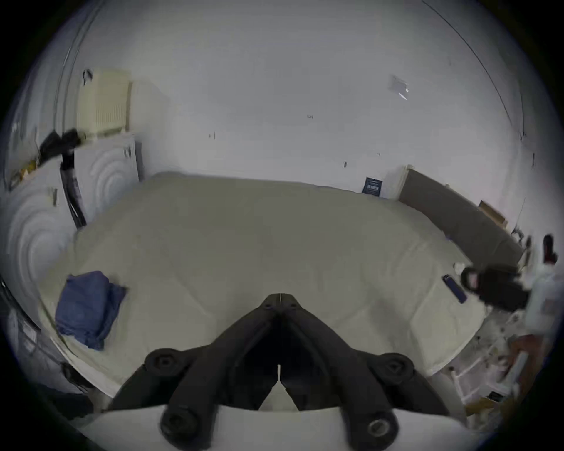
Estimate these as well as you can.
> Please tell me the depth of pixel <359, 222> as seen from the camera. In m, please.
Around 0.719 m.
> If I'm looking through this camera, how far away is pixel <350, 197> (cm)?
I'd say 103.1 cm.
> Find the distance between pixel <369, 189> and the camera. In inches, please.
49.4 in or so.
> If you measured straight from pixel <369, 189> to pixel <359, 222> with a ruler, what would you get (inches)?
That's roughly 28.0 in.
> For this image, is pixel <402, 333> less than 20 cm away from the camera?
no
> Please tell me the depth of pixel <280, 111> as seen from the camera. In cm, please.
The depth is 91.3 cm.
